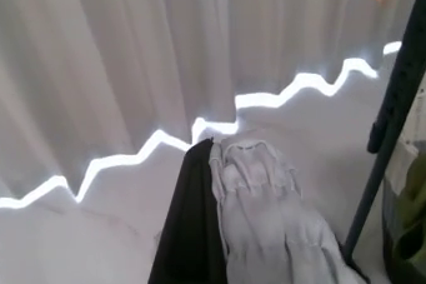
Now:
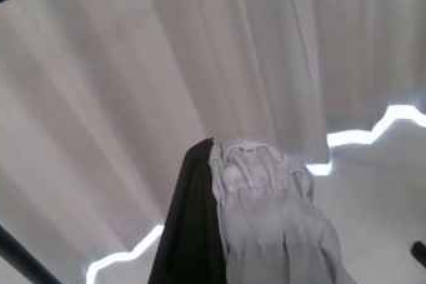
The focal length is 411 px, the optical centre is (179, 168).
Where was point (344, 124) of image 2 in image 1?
[252, 85]
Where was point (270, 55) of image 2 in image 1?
out of view
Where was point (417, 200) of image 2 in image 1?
[311, 163]
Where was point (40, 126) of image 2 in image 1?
out of view
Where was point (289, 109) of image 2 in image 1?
[197, 59]
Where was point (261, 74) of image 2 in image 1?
[168, 14]
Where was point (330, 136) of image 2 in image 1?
[238, 98]
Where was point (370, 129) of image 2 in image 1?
[277, 93]
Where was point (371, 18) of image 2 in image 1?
out of view
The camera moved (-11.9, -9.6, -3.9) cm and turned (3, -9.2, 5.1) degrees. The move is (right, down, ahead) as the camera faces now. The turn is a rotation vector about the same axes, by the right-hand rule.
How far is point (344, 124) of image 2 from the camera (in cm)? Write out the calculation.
In image 1: (252, 85)
Lens distortion: small
Corrected for the turn = (252, 85) rotated by (-3, 9.2, -5.1) degrees = (314, 95)
Parallax in x = 314 - 344 = -30 px
Pixels from centre = 314 - 179 = 135 px
Depth = (focal length * move right - pixels from centre * move ahead) / parallax = (411 * (-11.9) - 135 * (-3.9)) / (-30) = (-4890.9 - (-526.5)) / (-30) = -4364.4 / (-30) = 145.5 cm
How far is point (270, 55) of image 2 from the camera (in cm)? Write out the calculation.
In image 1: out of view, so can't triangulate
Depth by eye: about 113.7 cm
